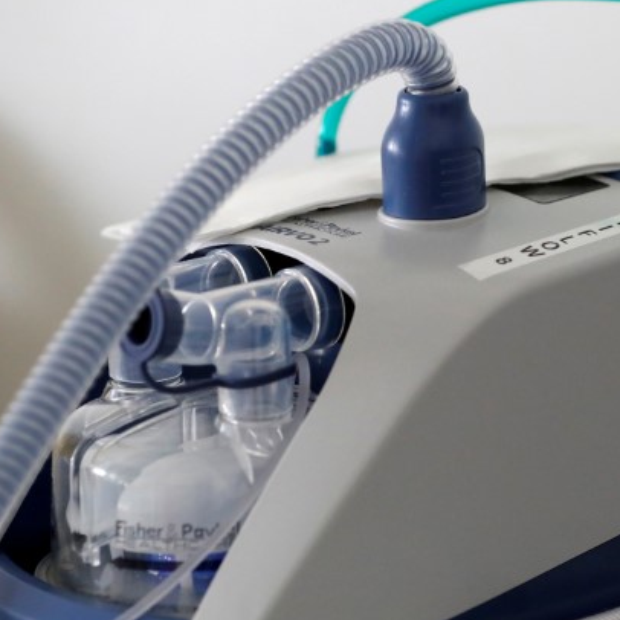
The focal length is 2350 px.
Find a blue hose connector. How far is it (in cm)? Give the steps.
Position in the image: (432, 158)
Endpoints: (429, 220), (435, 93)
Span in the image = sqrt((435 - 429)^2 + (220 - 93)^2) = 127 px
Physical span ≈ 4.5 cm
Depth = focal length * physical span / span in the image = 2350 * 4.5 / 127 = 83.3 cm
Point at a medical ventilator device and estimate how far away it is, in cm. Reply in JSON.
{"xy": [413, 457], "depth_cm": 75.5}
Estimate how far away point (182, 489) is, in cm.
77.1
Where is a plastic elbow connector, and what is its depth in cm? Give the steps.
Position in the image: (209, 312)
Endpoints: (124, 338), (342, 300)
Span in the image = sqrt((342 - 124)^2 + (338 - 300)^2) = 221 px
Physical span ≈ 7.4 cm
Depth = focal length * physical span / span in the image = 2350 * 7.4 / 221 = 78.7 cm
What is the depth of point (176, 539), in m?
0.774
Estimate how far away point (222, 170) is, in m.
0.715
